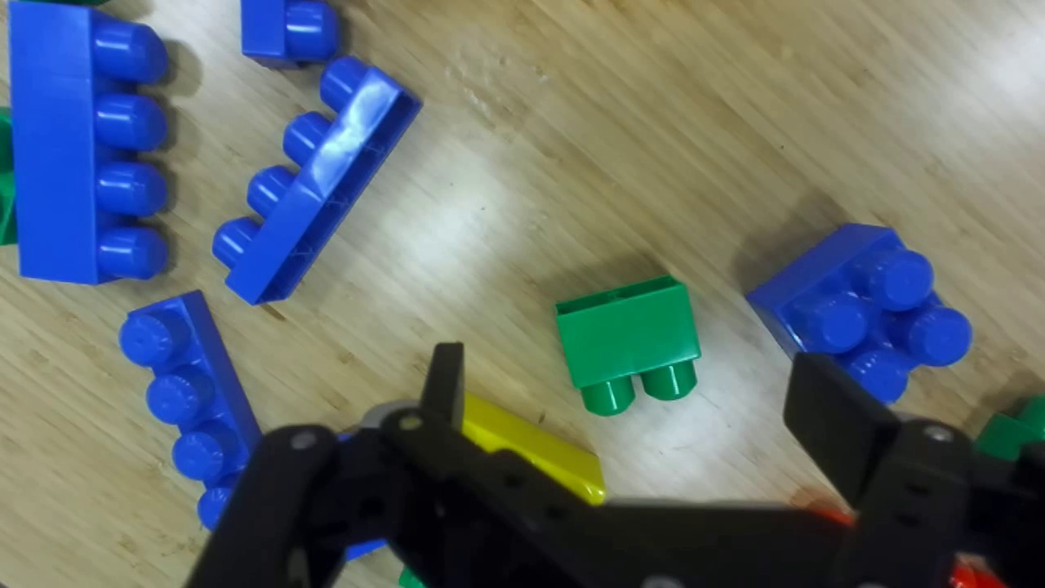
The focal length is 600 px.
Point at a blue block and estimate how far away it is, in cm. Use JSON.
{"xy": [851, 305], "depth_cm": 25.5}
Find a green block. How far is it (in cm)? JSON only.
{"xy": [625, 325], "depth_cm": 28.9}
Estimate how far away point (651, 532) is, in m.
0.087
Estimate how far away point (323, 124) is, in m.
0.286
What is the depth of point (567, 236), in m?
0.314
